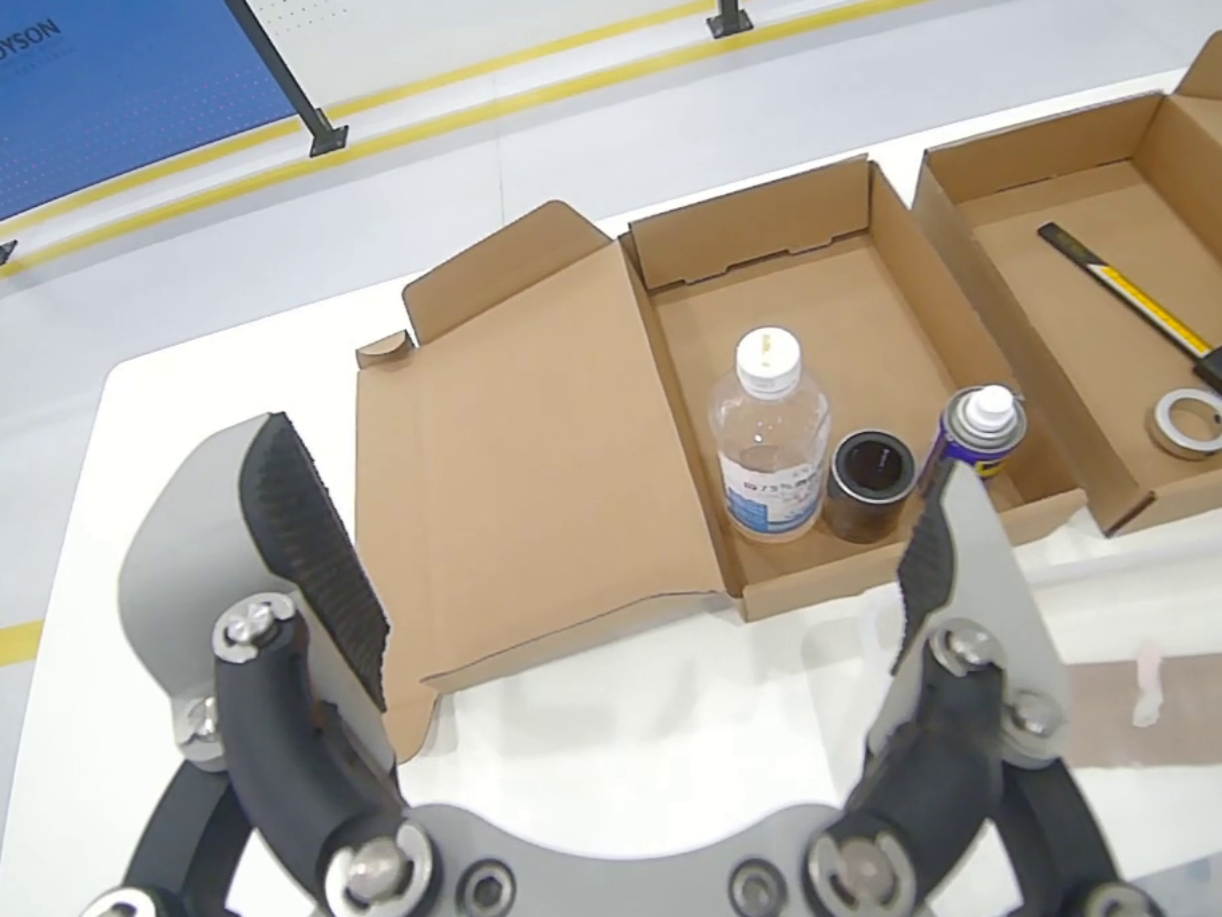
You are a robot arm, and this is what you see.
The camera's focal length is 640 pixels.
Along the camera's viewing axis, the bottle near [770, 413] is 32.1cm out.
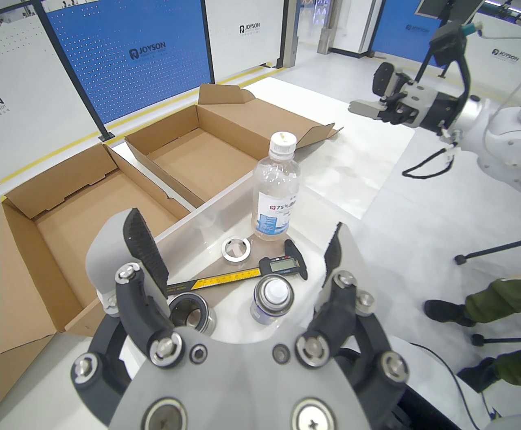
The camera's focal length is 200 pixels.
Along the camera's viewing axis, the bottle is 24.0cm out.
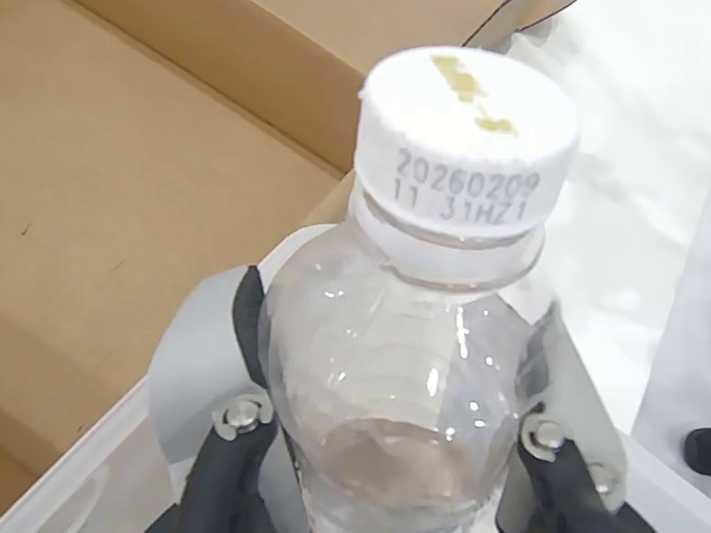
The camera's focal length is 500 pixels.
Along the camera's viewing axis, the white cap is 6.9cm out.
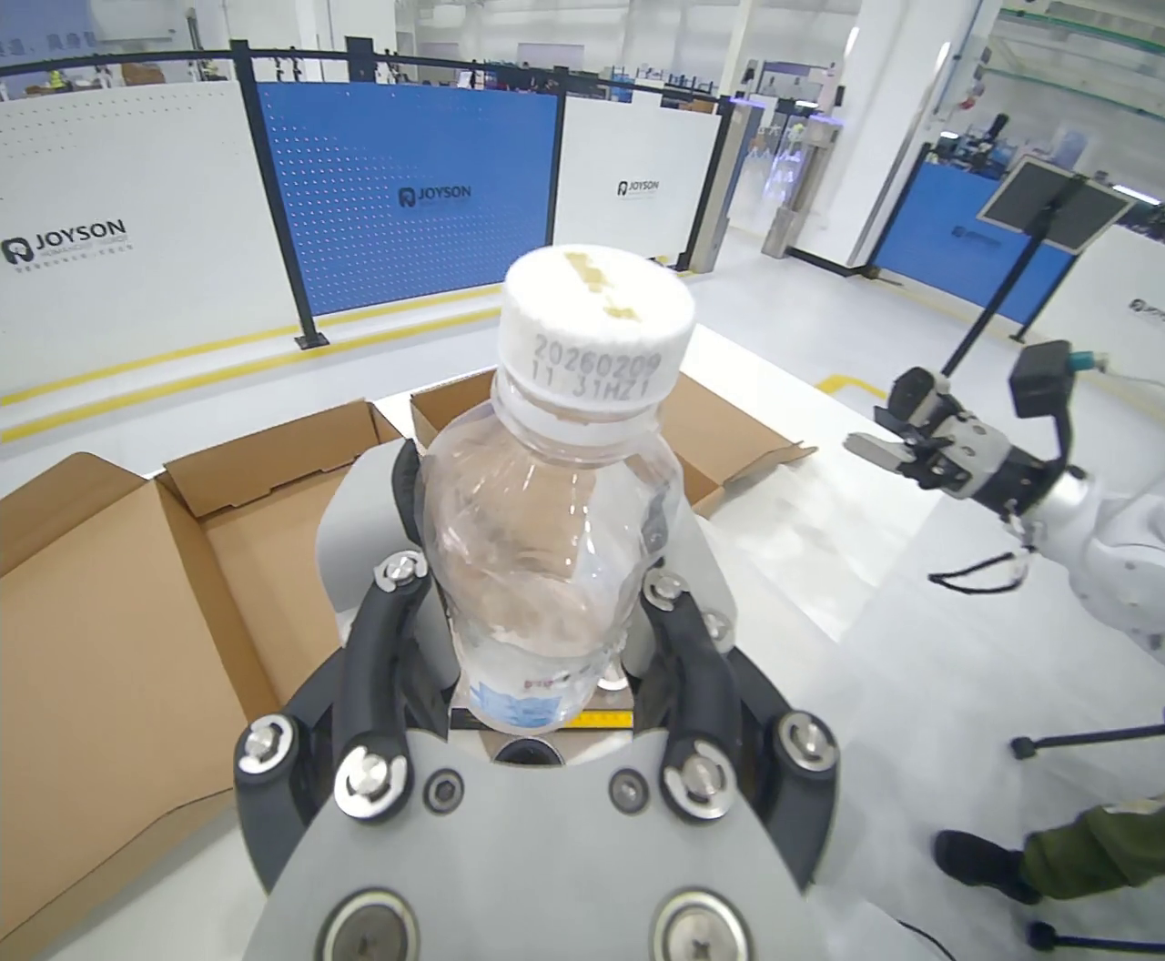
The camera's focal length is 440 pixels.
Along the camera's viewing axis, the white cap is 6.7cm out.
